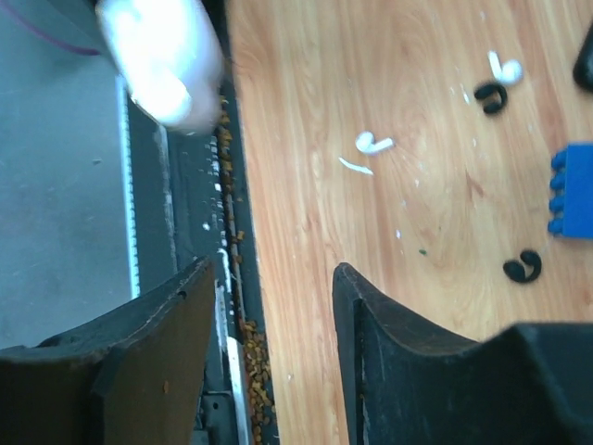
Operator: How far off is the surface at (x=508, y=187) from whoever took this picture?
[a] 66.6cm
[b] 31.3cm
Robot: [b]
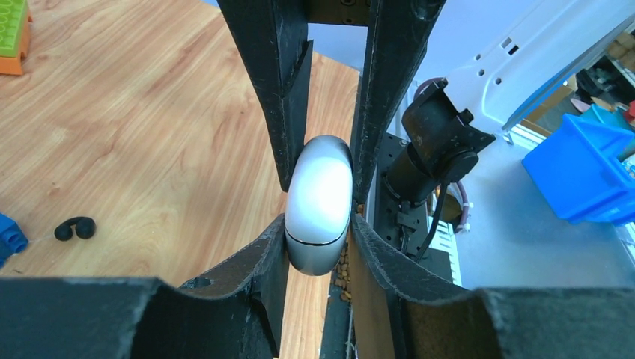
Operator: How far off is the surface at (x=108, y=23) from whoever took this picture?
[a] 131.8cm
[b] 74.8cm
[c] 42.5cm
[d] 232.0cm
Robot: [c]
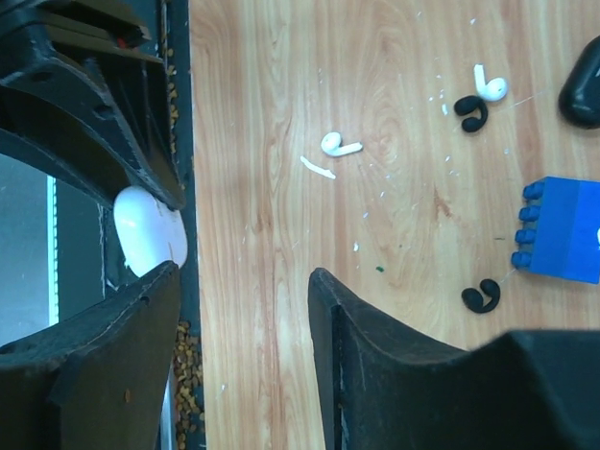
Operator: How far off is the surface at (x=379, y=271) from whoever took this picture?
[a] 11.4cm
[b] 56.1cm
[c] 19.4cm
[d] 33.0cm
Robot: [d]
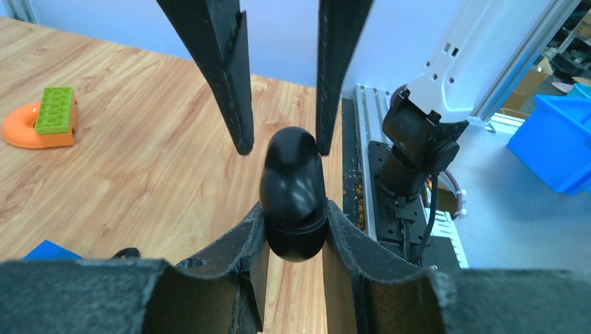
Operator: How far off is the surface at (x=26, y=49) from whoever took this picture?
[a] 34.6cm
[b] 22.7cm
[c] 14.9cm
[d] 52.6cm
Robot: [d]
